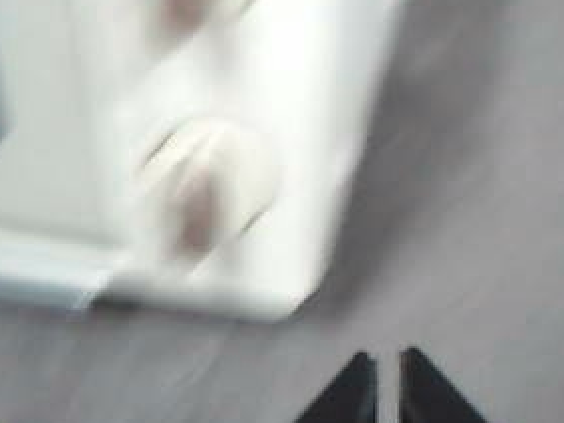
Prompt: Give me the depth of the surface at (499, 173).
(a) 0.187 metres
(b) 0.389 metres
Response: (b) 0.389 metres

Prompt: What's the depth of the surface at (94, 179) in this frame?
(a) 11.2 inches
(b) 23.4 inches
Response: (a) 11.2 inches

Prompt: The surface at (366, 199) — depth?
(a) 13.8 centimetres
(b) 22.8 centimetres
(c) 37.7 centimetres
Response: (c) 37.7 centimetres

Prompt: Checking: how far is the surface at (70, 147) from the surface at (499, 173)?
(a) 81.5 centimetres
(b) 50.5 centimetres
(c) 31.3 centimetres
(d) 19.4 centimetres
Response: (d) 19.4 centimetres

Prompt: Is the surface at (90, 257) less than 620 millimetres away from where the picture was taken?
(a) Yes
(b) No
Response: (a) Yes

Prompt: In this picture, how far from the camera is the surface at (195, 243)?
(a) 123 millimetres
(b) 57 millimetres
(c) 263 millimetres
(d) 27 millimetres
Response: (c) 263 millimetres

